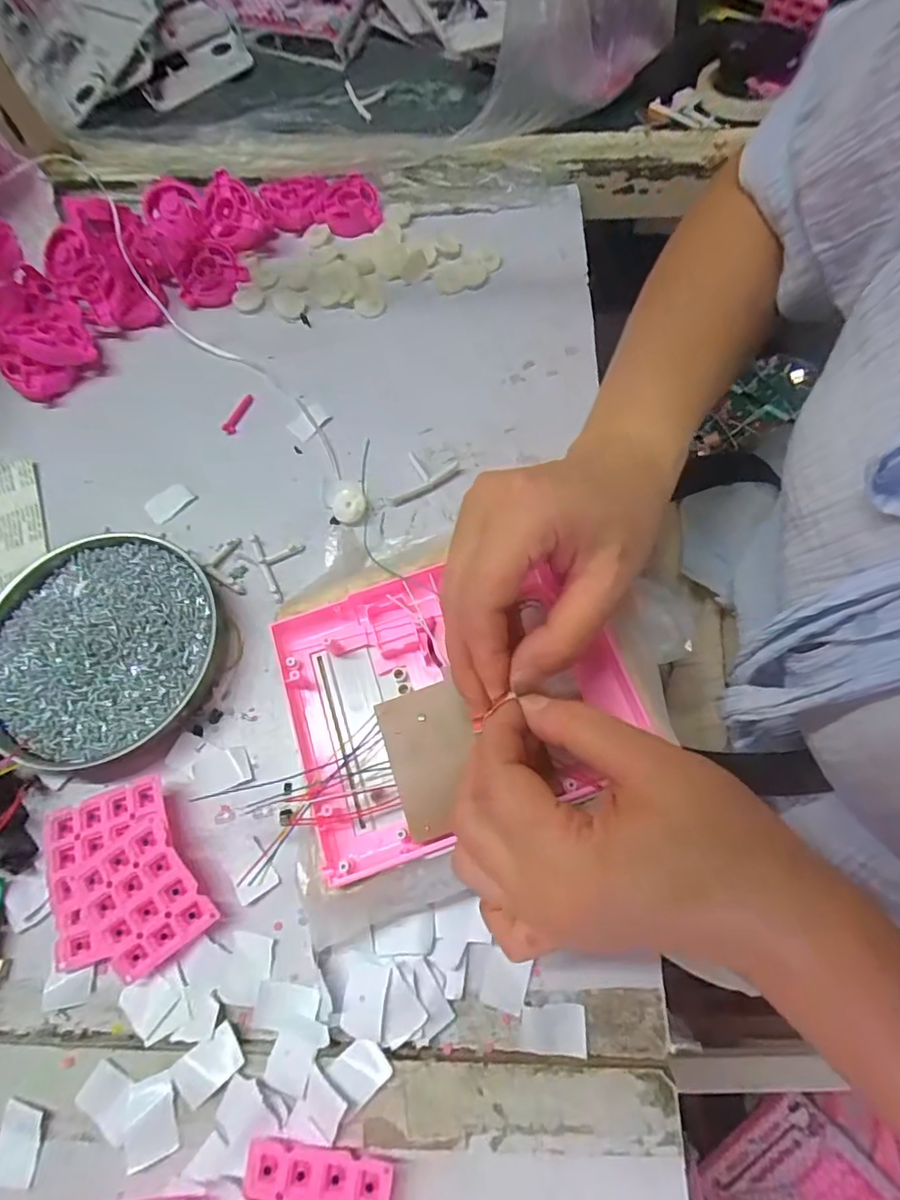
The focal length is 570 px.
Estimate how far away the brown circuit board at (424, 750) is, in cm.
27.4
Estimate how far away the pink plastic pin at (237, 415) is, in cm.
40.7
